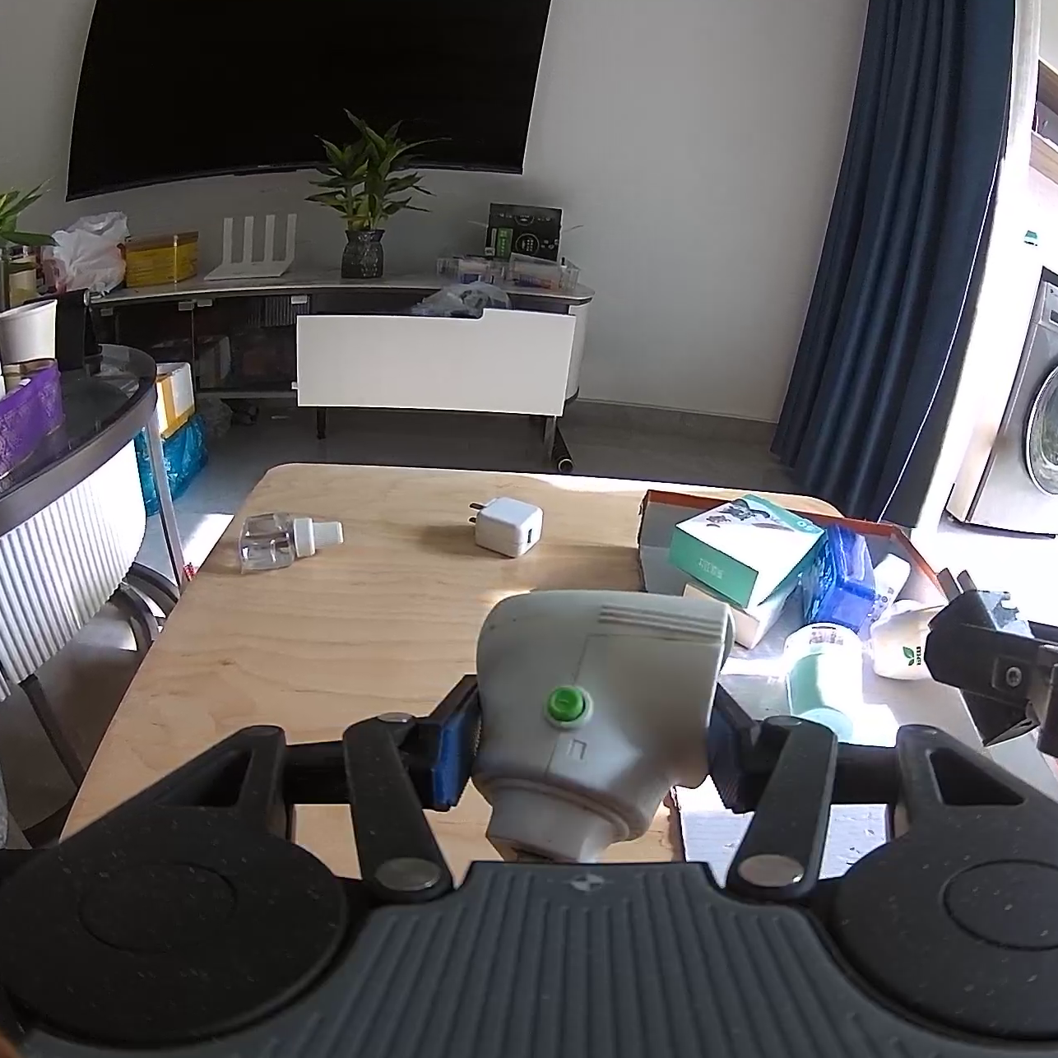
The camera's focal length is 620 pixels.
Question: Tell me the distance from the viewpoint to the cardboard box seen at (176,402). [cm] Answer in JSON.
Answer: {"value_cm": 96.9}

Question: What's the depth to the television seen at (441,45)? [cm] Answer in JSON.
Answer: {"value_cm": 95.2}

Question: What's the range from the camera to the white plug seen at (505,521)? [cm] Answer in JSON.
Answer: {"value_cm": 38.2}

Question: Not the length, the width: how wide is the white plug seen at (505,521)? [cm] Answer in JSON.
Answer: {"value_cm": 4.3}

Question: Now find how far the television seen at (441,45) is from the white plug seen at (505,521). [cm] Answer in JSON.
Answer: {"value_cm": 126.2}

